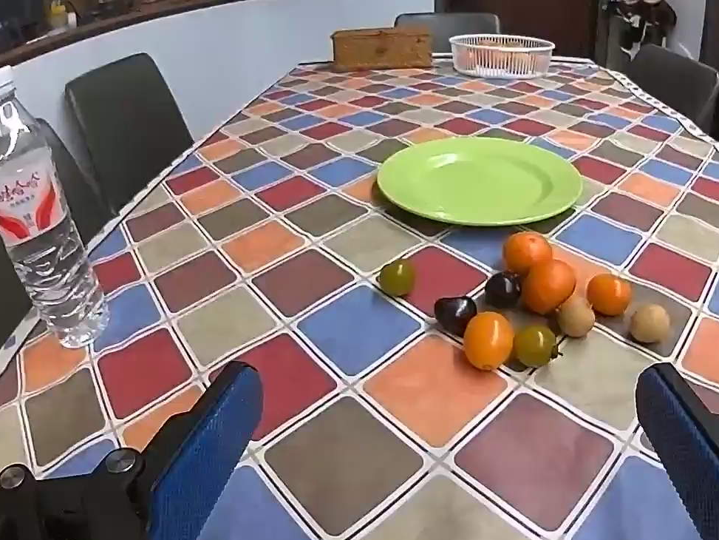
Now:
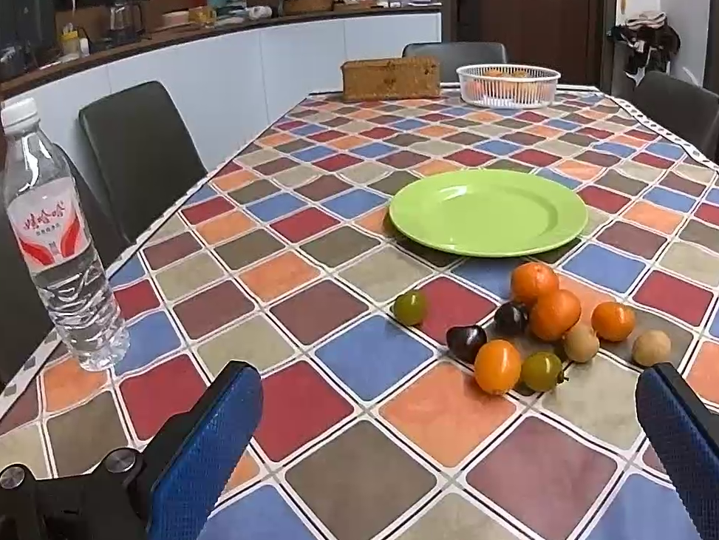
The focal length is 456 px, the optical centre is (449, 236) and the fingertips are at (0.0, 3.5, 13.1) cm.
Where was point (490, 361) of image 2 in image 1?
[480, 333]
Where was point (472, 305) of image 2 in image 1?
[462, 275]
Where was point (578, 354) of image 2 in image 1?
[572, 328]
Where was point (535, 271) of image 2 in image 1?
[528, 241]
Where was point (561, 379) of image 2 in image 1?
[555, 354]
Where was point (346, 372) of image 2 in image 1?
[330, 345]
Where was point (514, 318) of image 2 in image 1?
[506, 289]
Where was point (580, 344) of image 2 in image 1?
[575, 317]
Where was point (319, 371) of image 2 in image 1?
[301, 345]
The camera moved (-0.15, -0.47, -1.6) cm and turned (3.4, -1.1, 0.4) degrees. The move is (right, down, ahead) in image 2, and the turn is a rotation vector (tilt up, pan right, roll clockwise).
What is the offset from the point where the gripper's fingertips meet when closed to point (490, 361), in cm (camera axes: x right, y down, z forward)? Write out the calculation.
Same point in image 1: (480, 333)
Lens distortion: small
With the camera's turn undone = (480, 333) rotated by (-3.4, 1.1, -0.4) degrees = (490, 362)
Parallax in y = 362 - 361 = 1 px, too small to triangulate
Depth by eye ≈ 28.5 cm
Right of the camera ≈ 2.6 cm
Down from the camera ≈ 8.0 cm
Offset = (right, down, depth) - fingertips = (2.6, 8.0, 28.5) - (0.0, 3.5, 13.1) = (2.6, 4.5, 15.4) cm
Between the fingers? no
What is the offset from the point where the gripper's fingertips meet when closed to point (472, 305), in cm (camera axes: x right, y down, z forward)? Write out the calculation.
Same point in image 1: (462, 275)
Lens distortion: small
With the camera's turn undone = (462, 275) rotated by (-3.4, 1.1, -0.4) degrees = (471, 302)
Parallax in y = 302 - 305 = -3 px, too small to triangulate
Depth by eye ≈ 37.9 cm
Right of the camera = (x - centre x) · depth / focal length = (472 - 449) · 37.9 / 456 = 1.9 cm
Down from the camera = (y - centre y) · depth / focal length = (305 - 236) · 37.9 / 456 = 5.7 cm
Offset = (right, down, depth) - fingertips = (1.9, 5.7, 37.9) - (0.0, 3.5, 13.1) = (1.9, 2.2, 24.8) cm
Between the fingers? no
